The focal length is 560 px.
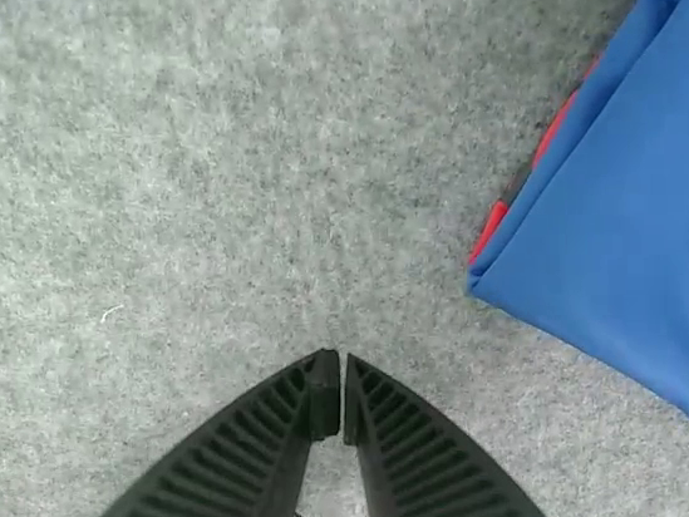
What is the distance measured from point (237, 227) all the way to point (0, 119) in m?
0.096

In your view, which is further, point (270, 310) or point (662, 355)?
point (270, 310)

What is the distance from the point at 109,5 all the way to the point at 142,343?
0.132 meters

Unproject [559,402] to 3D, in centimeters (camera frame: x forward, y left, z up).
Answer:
(24.9, -9.7, -6.5)

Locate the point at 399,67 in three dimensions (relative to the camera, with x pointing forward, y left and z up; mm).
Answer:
(211, -20, 71)

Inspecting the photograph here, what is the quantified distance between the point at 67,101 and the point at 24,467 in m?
0.169

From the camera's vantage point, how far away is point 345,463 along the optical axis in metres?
0.261

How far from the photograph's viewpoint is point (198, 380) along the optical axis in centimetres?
25.3

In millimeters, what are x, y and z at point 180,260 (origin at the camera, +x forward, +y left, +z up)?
(237, 67, -1)

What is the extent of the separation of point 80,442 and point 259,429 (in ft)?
0.652

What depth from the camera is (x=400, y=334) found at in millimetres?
242

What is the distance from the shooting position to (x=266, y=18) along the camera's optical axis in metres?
0.208

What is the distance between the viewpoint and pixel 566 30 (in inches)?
8.02

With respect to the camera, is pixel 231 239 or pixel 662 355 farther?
pixel 231 239

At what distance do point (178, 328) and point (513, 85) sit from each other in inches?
6.60

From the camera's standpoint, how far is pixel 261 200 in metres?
0.228

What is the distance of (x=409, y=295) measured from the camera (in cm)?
23.7

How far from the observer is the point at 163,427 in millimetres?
260

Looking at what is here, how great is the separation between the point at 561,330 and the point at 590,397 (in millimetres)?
66

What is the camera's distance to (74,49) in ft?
0.705
